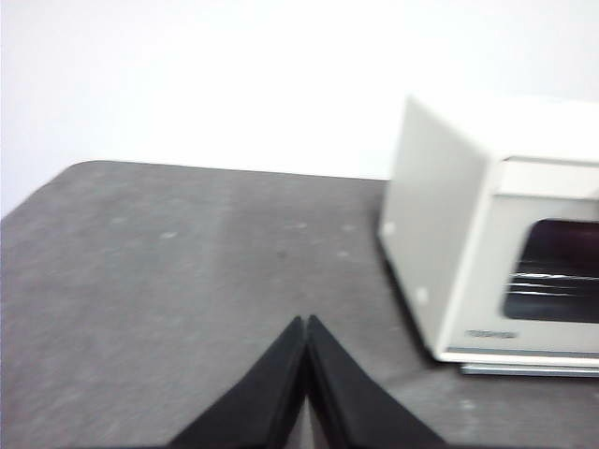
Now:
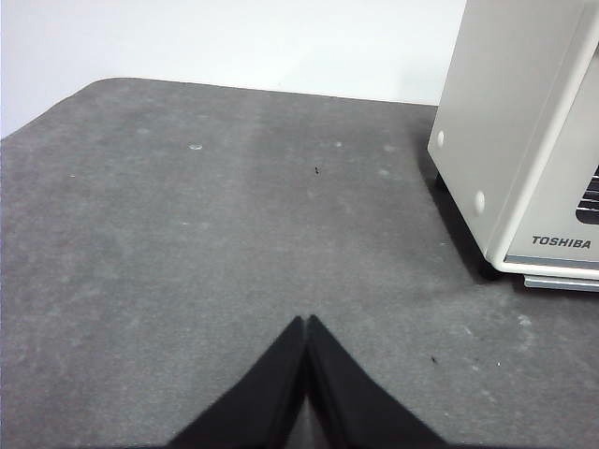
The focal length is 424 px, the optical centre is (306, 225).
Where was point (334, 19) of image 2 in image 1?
[296, 109]
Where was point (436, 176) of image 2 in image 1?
[389, 260]
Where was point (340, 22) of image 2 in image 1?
[301, 112]
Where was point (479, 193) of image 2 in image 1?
[423, 289]
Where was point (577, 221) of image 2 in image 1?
[501, 317]
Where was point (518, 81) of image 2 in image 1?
[445, 201]
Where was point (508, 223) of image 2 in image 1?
[444, 319]
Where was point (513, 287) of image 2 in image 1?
[455, 370]
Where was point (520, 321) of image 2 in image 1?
[463, 405]
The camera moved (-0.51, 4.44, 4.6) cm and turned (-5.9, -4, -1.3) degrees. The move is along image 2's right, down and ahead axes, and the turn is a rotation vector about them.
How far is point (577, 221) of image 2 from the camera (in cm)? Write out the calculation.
Match in image 1: (501, 317)
Lens distortion: small
Corrected for the turn = (501, 317) rotated by (5.9, 4, 1.3) degrees = (533, 279)
Shift in y = 279 - 221 = 58 px
Pixels from centre = 279 - 225 = 54 px
Depth = (focal length × move down - pixels from centre × move ahead) / shift = (424 × 4.44 - 54 × 4.6) / 58 = (1882.56 - 248.4) / 58 = 1634.16 / 58 = 28.2 cm
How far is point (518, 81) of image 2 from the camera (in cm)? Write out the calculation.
Match in image 1: (445, 201)
Lens distortion: small
Corrected for the turn = (445, 201) rotated by (5.9, 4, 1.3) degrees = (481, 159)
Shift in y = 159 - 81 = 78 px
Pixels from centre = 159 - 225 = -66 px
Depth = (focal length × move down - pixels from centre × move ahead) / shift = (424 × 4.44 - (-66) × 4.6) / 78 = (1882.56 - (-303.6)) / 78 = 2186.16 / 78 = 28.0 cm
